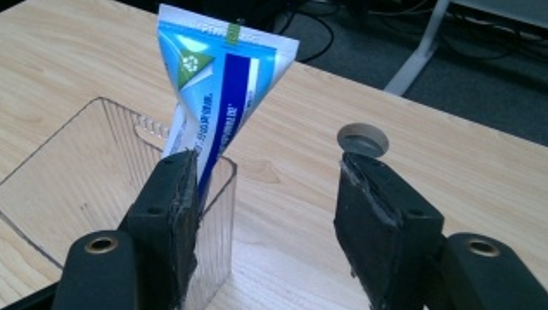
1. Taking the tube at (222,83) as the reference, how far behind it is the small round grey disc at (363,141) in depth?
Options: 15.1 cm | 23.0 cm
23.0 cm
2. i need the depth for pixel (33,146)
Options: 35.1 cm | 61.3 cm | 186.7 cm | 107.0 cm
35.1 cm
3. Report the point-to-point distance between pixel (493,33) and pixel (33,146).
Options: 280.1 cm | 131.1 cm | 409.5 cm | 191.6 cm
191.6 cm
